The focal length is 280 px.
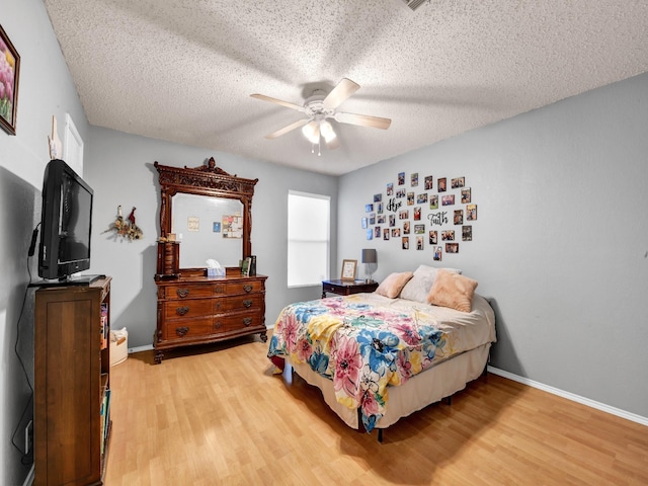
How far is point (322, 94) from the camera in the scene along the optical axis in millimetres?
2330

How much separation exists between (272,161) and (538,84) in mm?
3298

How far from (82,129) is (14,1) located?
5.95 ft

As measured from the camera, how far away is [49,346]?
1.32m

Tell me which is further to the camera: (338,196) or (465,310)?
(338,196)

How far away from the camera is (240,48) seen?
1.90 meters

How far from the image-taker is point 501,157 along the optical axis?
9.74 feet

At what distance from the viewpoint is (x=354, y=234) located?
485 cm

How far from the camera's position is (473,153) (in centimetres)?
320

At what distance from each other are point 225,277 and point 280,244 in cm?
117

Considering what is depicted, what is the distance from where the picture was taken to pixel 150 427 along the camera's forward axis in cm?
200

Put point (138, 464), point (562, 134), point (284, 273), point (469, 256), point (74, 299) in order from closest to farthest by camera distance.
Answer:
point (74, 299) < point (138, 464) < point (562, 134) < point (469, 256) < point (284, 273)

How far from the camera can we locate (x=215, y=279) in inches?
133

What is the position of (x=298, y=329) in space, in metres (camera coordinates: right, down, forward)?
(-0.23, 0.77, 2.48)

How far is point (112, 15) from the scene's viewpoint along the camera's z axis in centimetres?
166

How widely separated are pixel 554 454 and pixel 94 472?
266 centimetres

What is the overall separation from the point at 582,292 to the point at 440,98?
2.10m

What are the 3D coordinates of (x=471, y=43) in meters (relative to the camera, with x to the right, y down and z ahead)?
(0.97, -1.32, 1.84)

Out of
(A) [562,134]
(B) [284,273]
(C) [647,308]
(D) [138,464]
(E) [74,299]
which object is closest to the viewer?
(E) [74,299]

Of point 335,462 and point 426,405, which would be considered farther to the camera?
point 426,405

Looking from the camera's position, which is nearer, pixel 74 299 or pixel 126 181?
pixel 74 299

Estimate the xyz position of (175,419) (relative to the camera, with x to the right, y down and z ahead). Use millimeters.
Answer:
(-1112, 1325, 2092)

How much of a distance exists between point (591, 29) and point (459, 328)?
221cm
